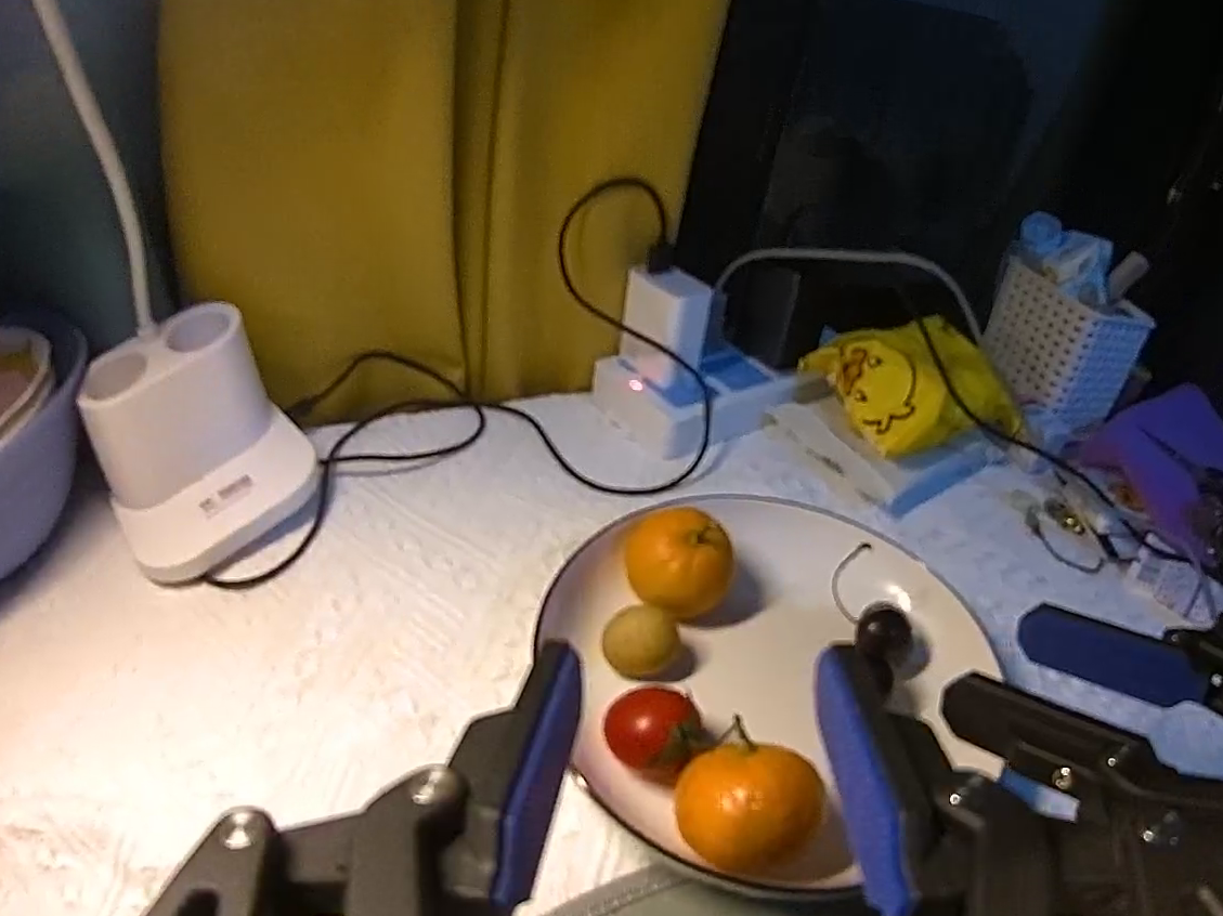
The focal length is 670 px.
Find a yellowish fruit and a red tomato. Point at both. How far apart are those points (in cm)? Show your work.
Yellowish fruit: at (640, 640), depth ~ 22.5 cm
Red tomato: at (652, 728), depth ~ 19.0 cm
Difference in the image plane ~ 2.0 cm
Depth difference = 22.5 - 19.0 = 3.5 cm
Straight-line distance = sqrt(difference in the image plane**2 + depth difference**2) = sqrt(2.0**2 + 3.5**2) = 4.0 cm
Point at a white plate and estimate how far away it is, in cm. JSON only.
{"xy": [754, 650], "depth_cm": 25.5}
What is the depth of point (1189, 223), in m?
0.692
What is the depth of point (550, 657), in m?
0.111
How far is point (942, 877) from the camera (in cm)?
6.5
